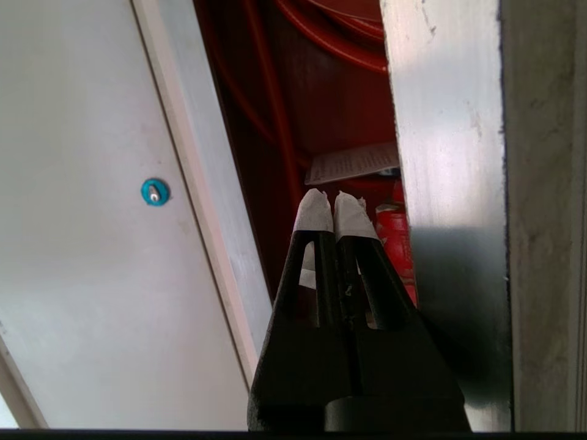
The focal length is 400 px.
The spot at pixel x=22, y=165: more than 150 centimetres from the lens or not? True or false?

False.

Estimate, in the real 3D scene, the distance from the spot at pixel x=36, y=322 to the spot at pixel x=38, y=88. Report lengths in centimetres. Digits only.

48

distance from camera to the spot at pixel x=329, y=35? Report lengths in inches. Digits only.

19

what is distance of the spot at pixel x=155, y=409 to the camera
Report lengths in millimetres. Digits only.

885

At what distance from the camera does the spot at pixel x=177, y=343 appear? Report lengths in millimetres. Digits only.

825

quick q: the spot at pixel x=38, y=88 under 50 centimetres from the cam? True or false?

False.

